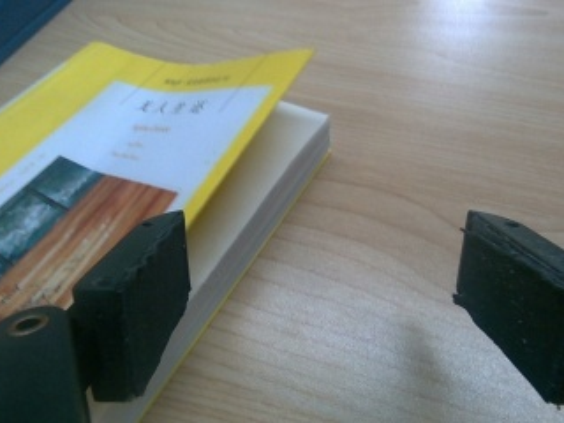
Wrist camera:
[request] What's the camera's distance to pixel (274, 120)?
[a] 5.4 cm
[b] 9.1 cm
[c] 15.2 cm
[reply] [c] 15.2 cm
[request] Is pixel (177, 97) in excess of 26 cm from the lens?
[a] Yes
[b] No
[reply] [b] No
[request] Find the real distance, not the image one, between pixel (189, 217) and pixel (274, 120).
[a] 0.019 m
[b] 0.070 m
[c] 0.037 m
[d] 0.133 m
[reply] [b] 0.070 m
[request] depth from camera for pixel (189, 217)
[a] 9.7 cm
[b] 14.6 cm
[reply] [a] 9.7 cm
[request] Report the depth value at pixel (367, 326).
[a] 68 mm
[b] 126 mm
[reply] [b] 126 mm
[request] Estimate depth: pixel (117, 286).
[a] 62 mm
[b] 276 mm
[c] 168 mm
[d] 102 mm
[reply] [a] 62 mm
